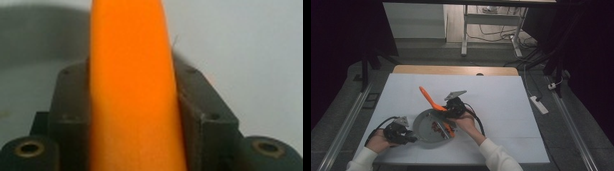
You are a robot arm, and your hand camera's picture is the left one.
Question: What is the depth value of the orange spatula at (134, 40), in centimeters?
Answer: 9.7 centimeters.

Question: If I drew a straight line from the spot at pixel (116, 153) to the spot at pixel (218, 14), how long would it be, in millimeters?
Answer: 155 millimeters.

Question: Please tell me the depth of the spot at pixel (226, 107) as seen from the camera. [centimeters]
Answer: 8.5 centimeters.

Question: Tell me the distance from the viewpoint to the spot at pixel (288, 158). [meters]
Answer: 0.074 meters.

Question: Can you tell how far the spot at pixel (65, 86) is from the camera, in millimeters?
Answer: 92 millimeters.

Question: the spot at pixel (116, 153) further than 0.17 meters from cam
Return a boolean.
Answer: False

